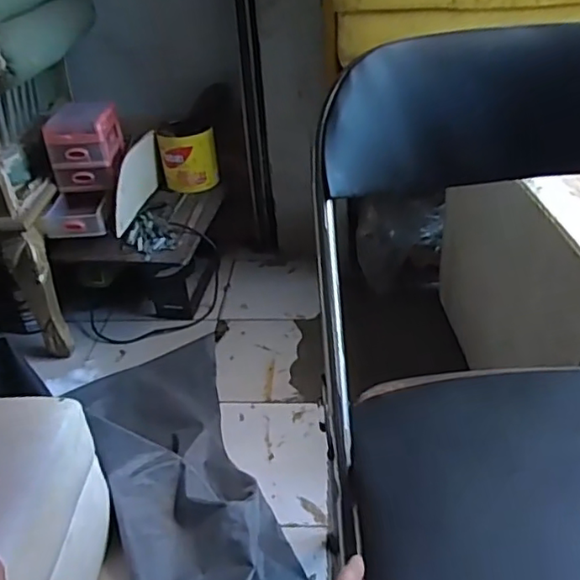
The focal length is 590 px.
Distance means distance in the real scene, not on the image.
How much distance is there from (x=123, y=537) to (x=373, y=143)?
2.452 feet

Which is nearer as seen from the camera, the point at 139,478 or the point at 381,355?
the point at 139,478

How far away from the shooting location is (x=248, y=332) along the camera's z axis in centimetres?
145.3

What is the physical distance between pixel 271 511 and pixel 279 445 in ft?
0.486

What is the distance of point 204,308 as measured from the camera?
1.561 metres

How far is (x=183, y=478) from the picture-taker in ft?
3.444

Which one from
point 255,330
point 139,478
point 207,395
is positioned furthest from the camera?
point 255,330

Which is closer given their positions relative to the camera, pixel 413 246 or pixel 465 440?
pixel 465 440

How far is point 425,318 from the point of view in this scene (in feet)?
5.134

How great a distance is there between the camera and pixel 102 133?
1.312 meters

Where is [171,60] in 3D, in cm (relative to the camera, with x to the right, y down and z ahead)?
(-31.1, -60.3, 154.6)

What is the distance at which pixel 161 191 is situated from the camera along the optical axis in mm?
1557

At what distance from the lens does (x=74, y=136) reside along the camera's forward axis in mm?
1326

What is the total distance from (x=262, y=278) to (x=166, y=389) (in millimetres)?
502

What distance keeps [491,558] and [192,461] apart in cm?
71.2

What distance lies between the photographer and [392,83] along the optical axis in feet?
1.961

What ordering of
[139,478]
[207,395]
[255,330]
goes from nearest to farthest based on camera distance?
[139,478], [207,395], [255,330]

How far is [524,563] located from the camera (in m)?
0.492

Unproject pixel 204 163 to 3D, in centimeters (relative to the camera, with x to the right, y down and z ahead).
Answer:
(-22.6, -33.6, 156.5)

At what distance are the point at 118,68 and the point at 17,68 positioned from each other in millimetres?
486

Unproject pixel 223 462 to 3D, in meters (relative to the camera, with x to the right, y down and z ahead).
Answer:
(-0.127, 0.330, 1.119)

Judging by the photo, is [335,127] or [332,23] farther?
[332,23]

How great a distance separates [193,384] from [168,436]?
164 millimetres
